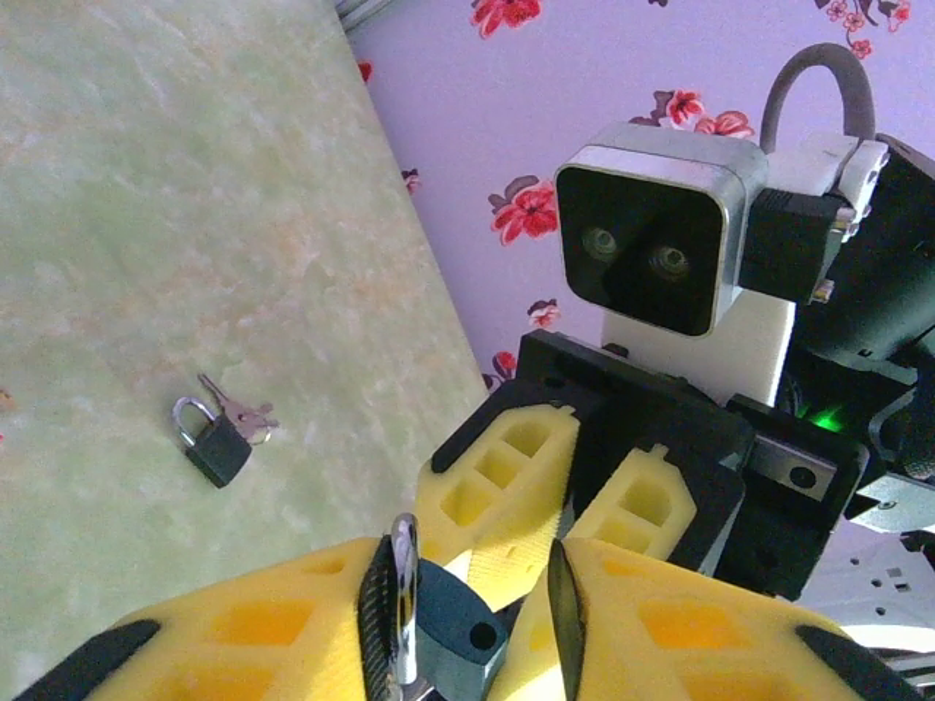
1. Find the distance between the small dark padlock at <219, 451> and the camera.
Roughly 31.5 centimeters.
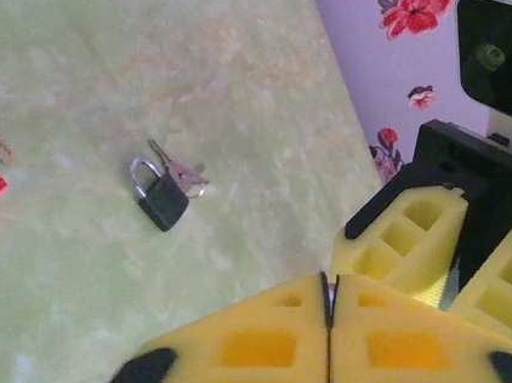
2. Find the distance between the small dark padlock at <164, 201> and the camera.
Roughly 32.8 centimeters.
